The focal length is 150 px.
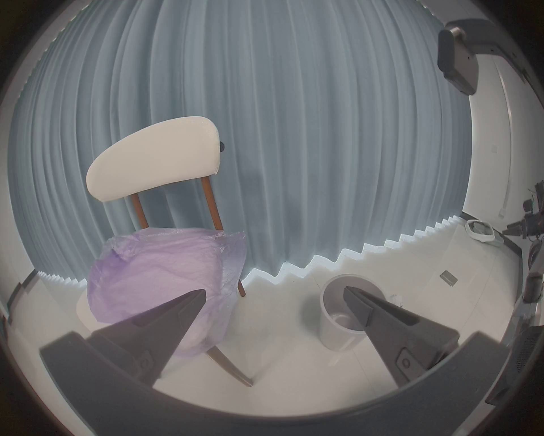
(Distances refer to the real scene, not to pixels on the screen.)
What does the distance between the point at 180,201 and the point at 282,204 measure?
441 mm

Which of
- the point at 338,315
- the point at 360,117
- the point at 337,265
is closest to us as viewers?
the point at 338,315

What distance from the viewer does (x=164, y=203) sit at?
20.45 inches

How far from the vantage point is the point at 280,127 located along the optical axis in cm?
54.7

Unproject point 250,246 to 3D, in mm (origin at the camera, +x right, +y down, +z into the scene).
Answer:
(-103, 139, 730)

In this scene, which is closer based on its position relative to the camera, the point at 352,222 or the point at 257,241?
the point at 257,241

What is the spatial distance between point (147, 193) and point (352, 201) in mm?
956

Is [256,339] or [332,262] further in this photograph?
[332,262]

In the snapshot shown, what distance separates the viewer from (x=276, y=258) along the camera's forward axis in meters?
0.752

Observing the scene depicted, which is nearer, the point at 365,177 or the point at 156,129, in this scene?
the point at 156,129

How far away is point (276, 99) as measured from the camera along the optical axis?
0.496 meters

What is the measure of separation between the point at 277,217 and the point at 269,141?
13.26 inches

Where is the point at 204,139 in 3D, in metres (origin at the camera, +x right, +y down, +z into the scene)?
(-0.170, -0.202, 0.331)

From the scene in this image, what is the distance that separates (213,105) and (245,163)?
265mm

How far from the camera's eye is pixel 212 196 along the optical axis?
1.474 ft

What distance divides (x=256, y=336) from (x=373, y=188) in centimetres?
89.2

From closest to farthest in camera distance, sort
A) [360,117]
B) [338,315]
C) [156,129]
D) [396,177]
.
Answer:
[156,129] → [338,315] → [360,117] → [396,177]

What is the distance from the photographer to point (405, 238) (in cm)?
94.7

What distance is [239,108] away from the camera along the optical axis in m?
0.479

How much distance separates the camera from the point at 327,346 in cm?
42.9

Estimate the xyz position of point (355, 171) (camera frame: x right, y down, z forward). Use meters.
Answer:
(0.434, -0.242, 0.677)

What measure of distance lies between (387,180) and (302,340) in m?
0.916

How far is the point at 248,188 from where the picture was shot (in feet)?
1.975
